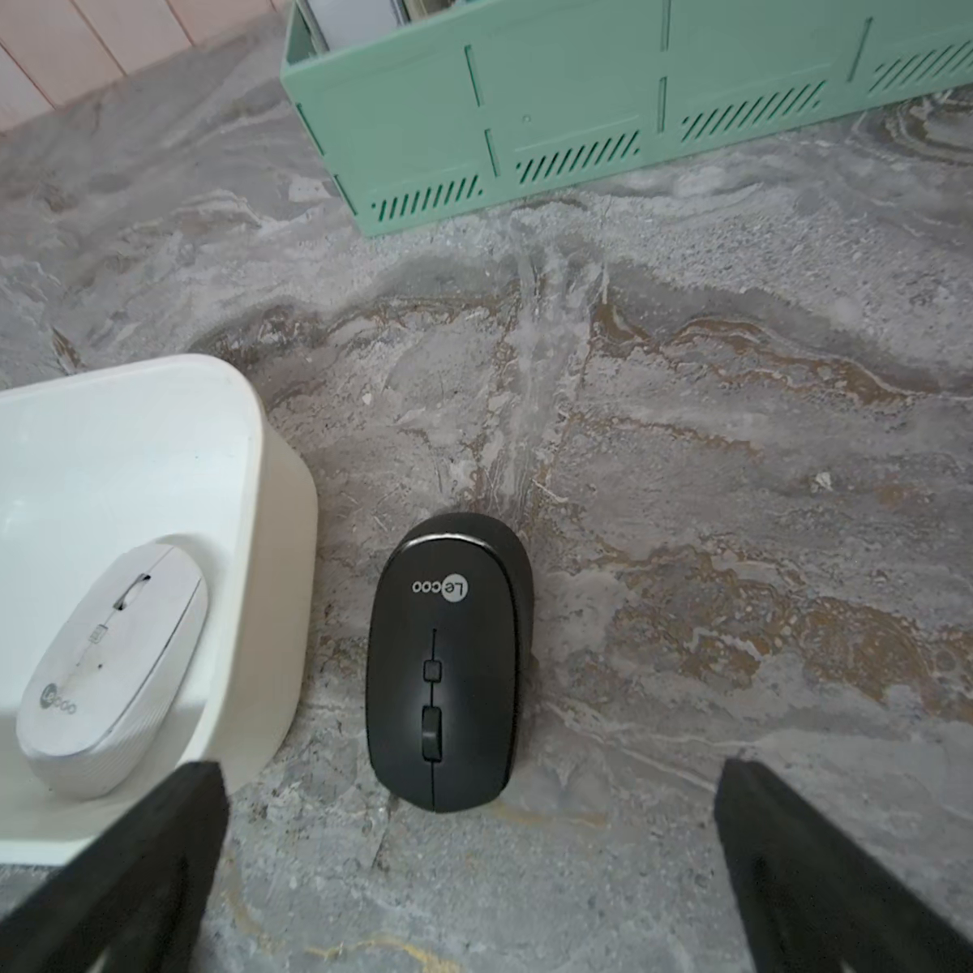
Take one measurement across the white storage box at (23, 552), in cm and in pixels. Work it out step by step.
Physical span ≈ 17.7 cm
Opposite edges: (12, 861), (29, 387)
Apparent span = √((29 - 12)² + (861 - 387)²) = 474 px
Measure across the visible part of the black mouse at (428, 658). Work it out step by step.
Physical span ≈ 5.7 cm
Opposite edges: (368, 651), (524, 670)
Apparent span = √((524 - 368)² + (670 - 651)²) = 157 px
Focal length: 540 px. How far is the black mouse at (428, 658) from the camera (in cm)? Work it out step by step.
Depth = focal length · physical span / apparent span = 540 · 5.7 / 157 = 19.6 cm
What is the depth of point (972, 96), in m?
0.245
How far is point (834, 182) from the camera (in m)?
0.248
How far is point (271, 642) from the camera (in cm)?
19.7
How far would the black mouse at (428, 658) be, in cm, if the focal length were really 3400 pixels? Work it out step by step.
Depth = focal length · physical span / apparent span = 3400 · 5.7 / 157 = 123.4 cm
